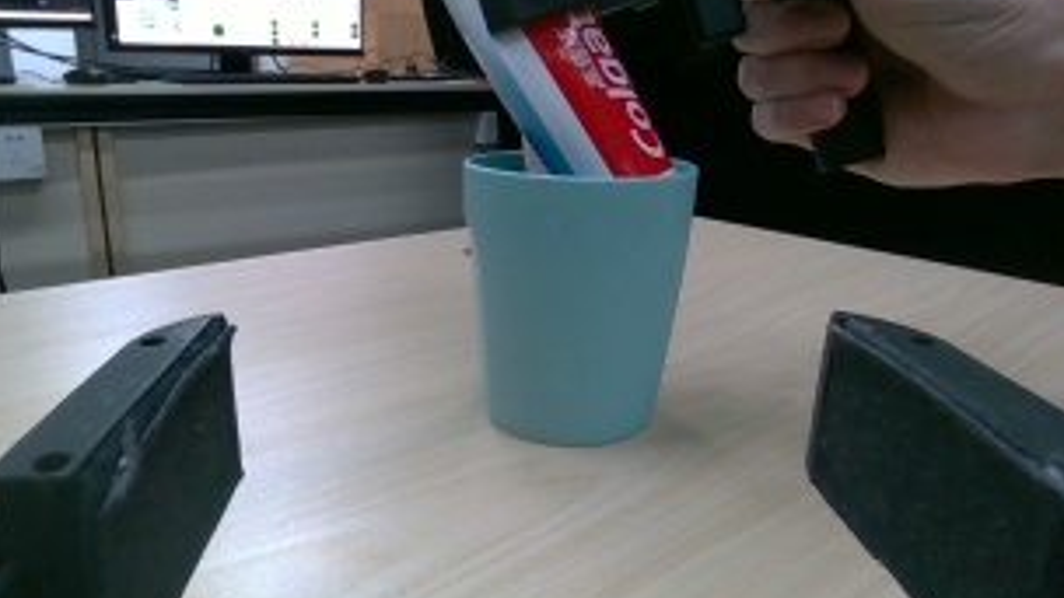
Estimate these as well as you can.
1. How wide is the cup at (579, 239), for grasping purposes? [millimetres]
72
